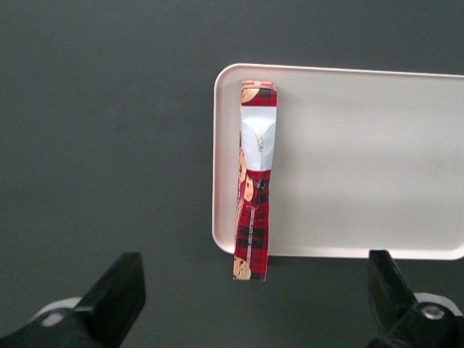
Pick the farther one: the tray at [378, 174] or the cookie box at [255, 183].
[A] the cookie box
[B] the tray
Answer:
[B]
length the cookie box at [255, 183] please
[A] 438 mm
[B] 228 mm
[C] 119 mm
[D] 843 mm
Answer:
[B]
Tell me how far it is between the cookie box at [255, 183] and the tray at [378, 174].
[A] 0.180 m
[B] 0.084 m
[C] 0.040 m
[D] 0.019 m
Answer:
[A]
